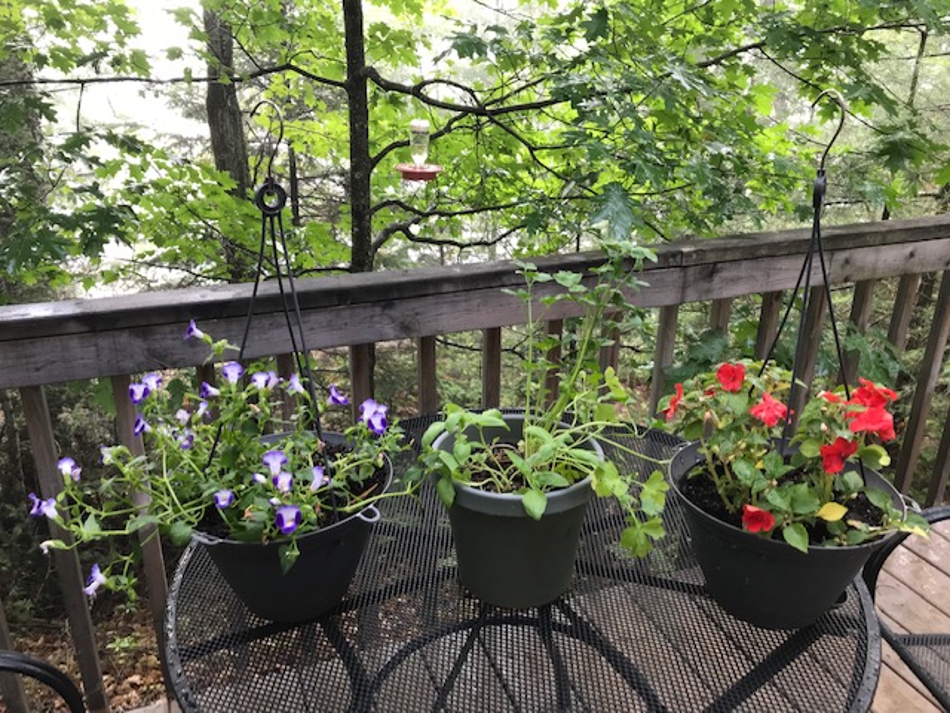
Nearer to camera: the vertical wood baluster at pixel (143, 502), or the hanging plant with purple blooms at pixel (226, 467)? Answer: the hanging plant with purple blooms
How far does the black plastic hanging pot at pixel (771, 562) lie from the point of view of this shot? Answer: ~119.7 cm
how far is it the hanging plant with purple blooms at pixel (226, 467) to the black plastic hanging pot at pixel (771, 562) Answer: ~74.7 cm
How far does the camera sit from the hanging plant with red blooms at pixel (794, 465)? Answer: ~127.0 cm
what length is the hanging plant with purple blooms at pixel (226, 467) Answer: ~52.0 cm
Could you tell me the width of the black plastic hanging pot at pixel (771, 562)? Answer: ~26.3 cm
